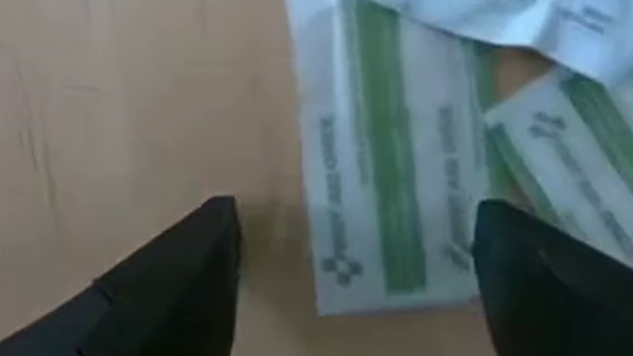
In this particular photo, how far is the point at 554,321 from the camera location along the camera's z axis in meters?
0.082

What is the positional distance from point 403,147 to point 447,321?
3.1 cm

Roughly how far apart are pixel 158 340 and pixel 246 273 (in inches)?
1.92

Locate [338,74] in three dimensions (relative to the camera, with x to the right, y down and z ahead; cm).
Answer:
(0.4, -1.8, 11.4)

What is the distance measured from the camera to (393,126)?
11.5 cm

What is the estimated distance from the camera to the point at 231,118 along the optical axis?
11.2 cm

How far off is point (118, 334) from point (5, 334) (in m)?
0.054

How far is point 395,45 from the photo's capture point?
0.115m

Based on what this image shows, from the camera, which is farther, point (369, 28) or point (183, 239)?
point (369, 28)

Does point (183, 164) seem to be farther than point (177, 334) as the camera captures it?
Yes

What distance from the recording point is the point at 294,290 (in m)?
0.114

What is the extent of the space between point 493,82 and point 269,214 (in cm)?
4.5

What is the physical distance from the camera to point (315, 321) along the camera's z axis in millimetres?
115

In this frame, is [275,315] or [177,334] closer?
[177,334]

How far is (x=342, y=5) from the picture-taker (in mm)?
113

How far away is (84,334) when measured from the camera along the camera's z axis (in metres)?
0.065

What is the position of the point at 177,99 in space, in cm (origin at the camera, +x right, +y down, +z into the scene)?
(-2.3, -1.3, 11.1)

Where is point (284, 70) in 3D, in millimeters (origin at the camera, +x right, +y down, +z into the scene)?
(-6, -18, 113)

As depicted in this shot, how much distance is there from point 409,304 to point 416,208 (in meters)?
0.016

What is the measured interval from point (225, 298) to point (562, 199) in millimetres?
62

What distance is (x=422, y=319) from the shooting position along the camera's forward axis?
118 millimetres
